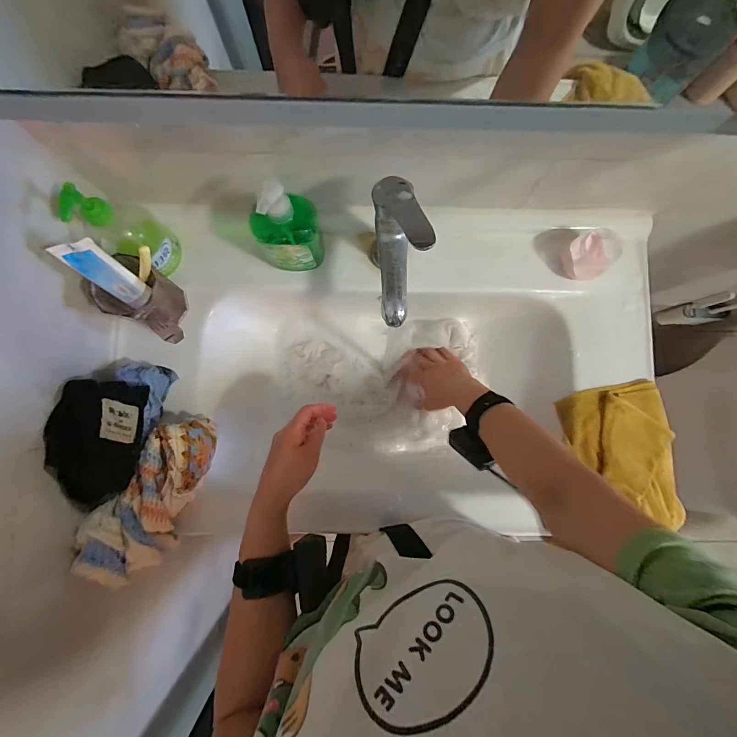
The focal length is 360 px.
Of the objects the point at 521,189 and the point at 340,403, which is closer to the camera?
the point at 521,189

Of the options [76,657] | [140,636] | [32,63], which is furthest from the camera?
[140,636]

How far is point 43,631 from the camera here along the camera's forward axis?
15.26 inches

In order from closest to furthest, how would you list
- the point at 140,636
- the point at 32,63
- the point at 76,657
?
1. the point at 32,63
2. the point at 76,657
3. the point at 140,636

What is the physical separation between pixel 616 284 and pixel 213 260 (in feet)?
2.00

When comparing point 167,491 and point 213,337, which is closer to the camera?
point 167,491

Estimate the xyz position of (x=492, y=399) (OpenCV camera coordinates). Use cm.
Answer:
(16.2, 4.1, 46.7)

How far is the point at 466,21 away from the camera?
1.521 ft

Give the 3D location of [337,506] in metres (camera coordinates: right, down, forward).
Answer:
(-0.050, 0.220, 0.565)

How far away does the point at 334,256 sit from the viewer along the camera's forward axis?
0.54 metres

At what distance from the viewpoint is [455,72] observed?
548mm

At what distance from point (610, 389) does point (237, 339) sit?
0.57m

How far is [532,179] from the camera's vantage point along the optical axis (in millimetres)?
466

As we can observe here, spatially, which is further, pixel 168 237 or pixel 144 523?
pixel 168 237

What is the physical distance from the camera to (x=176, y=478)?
1.446 ft

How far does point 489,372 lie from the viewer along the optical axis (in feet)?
2.03

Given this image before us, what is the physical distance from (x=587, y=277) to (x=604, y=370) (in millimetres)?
144

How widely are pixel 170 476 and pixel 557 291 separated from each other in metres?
0.59

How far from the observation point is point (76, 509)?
0.44 m

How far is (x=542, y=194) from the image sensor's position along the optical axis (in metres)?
0.49

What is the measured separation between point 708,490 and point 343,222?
1.30 meters

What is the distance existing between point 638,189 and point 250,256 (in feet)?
1.88

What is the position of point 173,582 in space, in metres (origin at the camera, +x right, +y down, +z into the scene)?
(-0.365, 0.400, 0.664)
